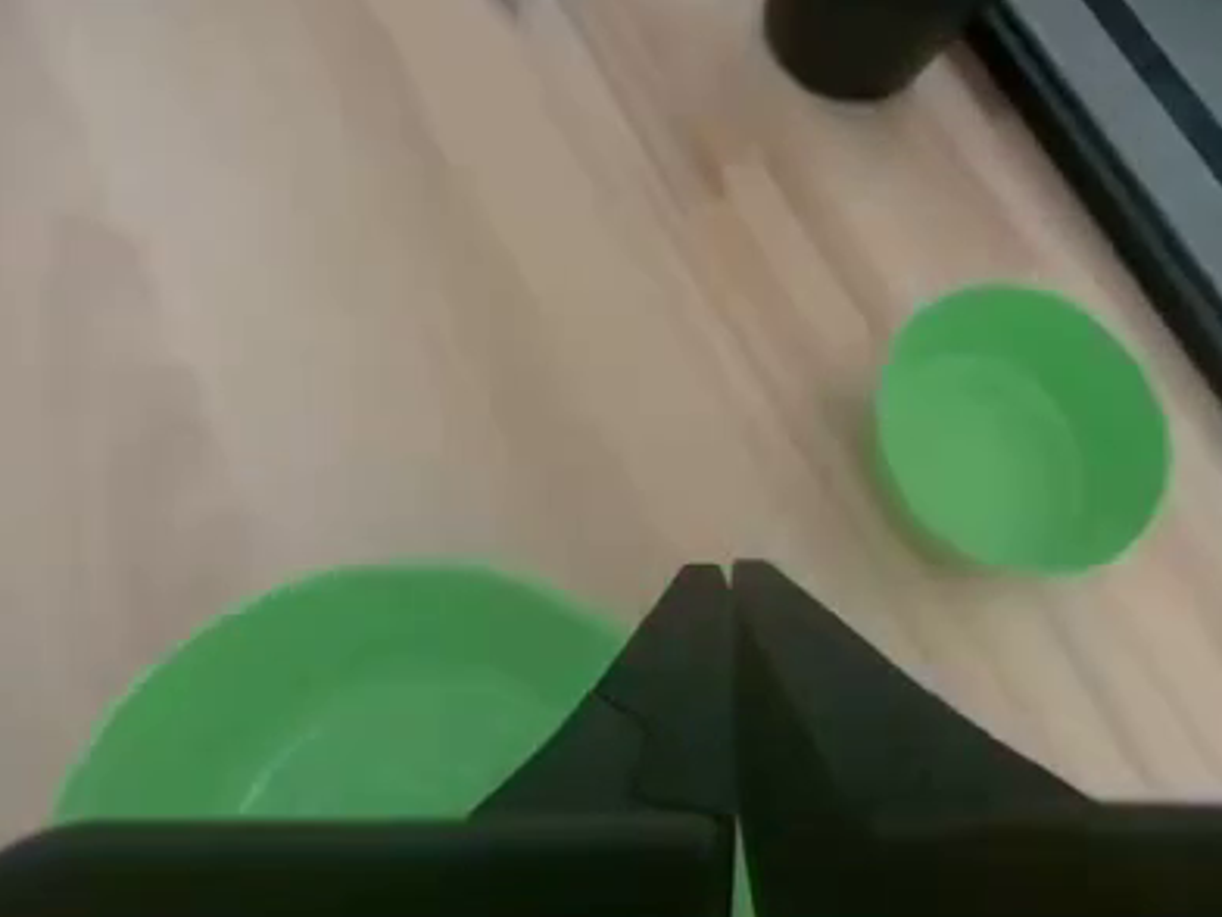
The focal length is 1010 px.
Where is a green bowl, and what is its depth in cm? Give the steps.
Location: (1024, 447)
Edge pixels: (877, 430), (1164, 430)
Apparent size = 1164 − 877 = 287 px
Real size ≈ 11.1 cm
Depth = focal length × real size ÷ apparent size = 1010 × 11.1 ÷ 287 = 39.1 cm
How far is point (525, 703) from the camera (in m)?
0.22
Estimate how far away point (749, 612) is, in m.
0.09
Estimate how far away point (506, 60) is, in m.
0.29
